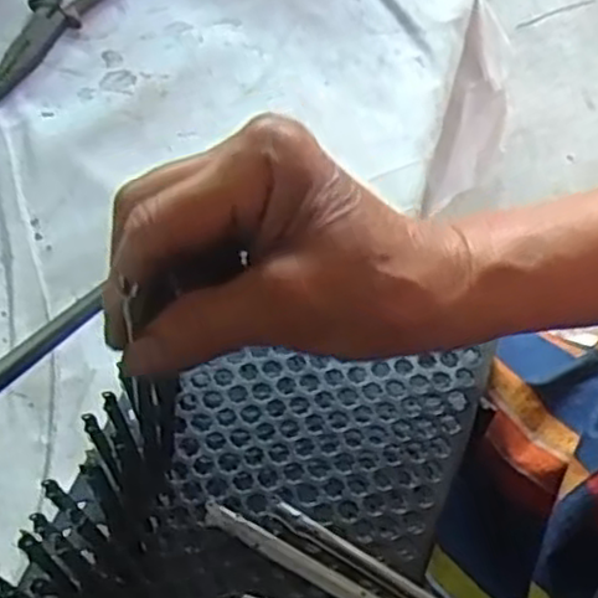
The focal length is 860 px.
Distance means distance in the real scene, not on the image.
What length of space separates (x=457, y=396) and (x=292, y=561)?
104 millimetres

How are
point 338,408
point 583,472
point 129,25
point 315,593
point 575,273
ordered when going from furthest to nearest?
point 129,25 > point 583,472 > point 338,408 > point 315,593 > point 575,273

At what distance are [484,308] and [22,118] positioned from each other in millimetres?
368

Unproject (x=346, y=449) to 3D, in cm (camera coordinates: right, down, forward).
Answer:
(2.0, 6.3, 35.6)

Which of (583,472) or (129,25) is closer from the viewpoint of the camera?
(583,472)

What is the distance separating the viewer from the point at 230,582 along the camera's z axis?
12.70 inches

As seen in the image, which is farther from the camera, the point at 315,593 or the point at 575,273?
the point at 315,593

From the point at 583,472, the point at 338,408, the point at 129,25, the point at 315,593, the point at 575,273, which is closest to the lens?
the point at 575,273

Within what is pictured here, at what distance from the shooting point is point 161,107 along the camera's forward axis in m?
0.554

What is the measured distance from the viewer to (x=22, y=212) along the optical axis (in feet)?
1.674

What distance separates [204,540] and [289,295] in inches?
4.88

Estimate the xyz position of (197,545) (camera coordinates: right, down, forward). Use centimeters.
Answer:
(-4.0, 9.6, 32.9)

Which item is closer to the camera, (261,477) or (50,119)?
(261,477)

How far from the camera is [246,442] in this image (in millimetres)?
355

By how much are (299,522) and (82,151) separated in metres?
0.298

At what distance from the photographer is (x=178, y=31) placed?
58.8cm

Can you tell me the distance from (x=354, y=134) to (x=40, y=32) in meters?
0.213

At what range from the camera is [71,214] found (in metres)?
0.510

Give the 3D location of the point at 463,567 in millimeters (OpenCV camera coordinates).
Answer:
(89, 146, 456)

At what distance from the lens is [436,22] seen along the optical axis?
0.609m

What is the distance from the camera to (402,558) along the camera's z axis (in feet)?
1.086

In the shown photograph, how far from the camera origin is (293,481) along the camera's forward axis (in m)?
0.347

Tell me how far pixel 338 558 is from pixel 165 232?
147mm
